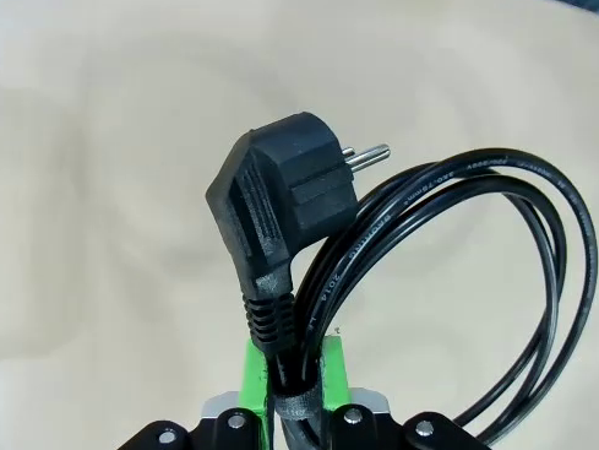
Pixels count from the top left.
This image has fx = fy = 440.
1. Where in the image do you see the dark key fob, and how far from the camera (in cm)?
Not visible.
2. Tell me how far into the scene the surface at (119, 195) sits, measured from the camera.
30.3 centimeters.
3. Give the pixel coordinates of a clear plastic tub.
Not visible.
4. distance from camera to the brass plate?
No brass plate in this image.
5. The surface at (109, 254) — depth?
30.7 centimeters.
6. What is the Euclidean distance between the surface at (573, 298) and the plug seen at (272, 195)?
34.0 centimeters.
